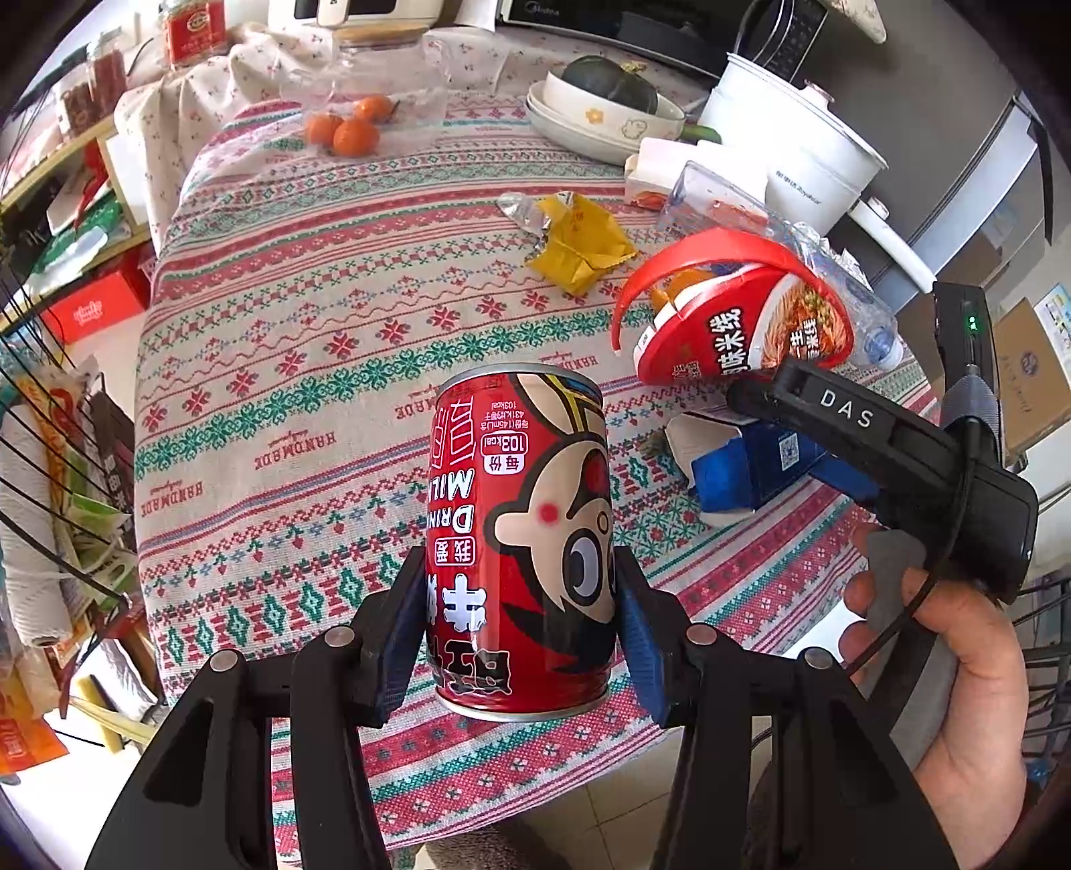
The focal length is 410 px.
Find the true width of the red milk drink can. Reply in plain English. -> Just about 4.2 centimetres.
The red milk drink can and the white electric pot near (x=820, y=164): which one is nearer to the camera? Reply in plain English. -> The red milk drink can, I think.
Can you tell how far the yellow wrapper near (x=586, y=239) is from the camera? Reply in plain English. -> Somewhere near 24.0 centimetres.
